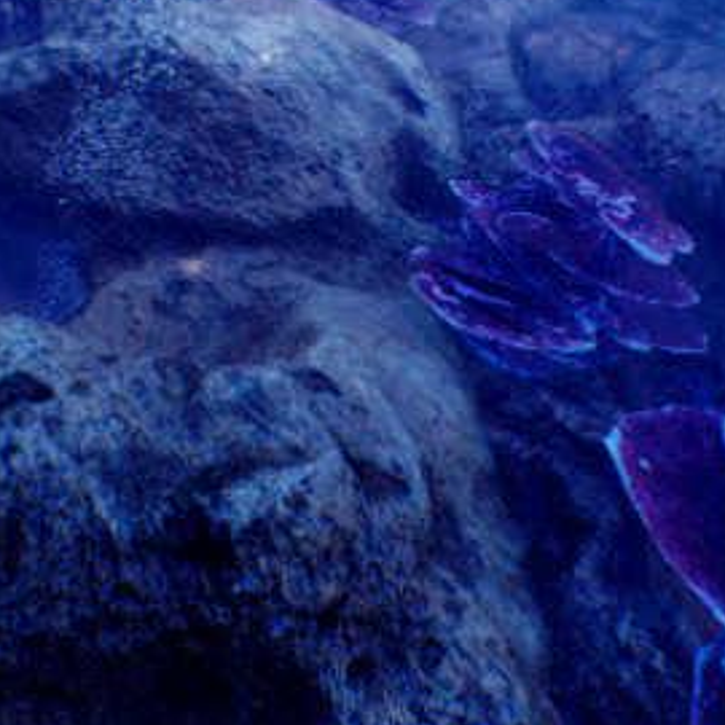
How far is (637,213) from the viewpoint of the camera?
13.0ft

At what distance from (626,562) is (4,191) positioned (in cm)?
367

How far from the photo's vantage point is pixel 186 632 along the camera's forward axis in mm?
2361

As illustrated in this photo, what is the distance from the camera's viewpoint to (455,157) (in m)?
4.96

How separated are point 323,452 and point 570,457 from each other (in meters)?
1.69

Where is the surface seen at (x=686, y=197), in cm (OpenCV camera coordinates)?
(198, -101, 506)

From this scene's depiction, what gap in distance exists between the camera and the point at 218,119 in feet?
13.5

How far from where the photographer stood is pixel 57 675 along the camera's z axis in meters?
2.36

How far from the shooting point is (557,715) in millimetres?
2971

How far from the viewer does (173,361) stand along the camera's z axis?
2.83 meters

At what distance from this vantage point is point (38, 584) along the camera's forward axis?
2304 mm

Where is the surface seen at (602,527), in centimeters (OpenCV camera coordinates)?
(99, 64, 370)

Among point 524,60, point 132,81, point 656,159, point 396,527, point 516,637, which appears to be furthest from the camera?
point 524,60

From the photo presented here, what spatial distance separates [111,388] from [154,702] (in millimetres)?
808

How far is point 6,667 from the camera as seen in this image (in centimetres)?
231

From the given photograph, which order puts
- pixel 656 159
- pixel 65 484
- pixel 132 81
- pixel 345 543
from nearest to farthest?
pixel 65 484 → pixel 345 543 → pixel 132 81 → pixel 656 159

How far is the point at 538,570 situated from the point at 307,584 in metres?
1.55

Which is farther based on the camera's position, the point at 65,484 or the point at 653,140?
the point at 653,140

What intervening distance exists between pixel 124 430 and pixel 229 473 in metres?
0.32

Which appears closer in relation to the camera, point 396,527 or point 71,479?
point 71,479

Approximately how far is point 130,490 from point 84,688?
0.47m

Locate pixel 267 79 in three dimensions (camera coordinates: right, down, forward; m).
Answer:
(-0.48, -1.42, 4.13)
